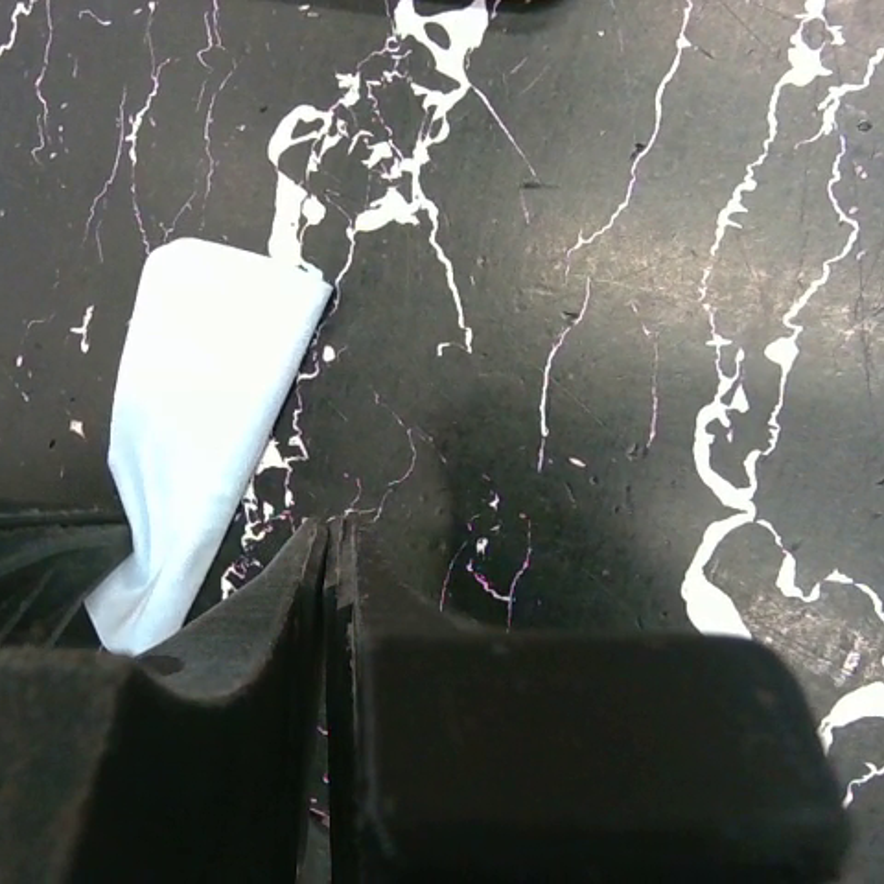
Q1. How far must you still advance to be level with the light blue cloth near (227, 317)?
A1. 9.6 centimeters

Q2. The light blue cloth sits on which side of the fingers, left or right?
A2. Left

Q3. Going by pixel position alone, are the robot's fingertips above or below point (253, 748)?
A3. Above

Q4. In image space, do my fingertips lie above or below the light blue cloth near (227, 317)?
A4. Below

